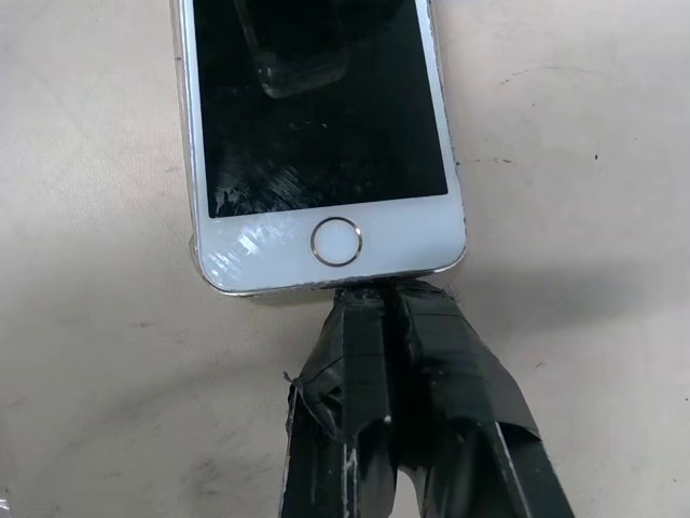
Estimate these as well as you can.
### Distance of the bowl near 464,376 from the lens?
There isn't a bowl in this view.

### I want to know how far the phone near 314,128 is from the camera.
About 9.0 centimetres

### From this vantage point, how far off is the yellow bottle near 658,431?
This photo doesn't show any yellow bottle.

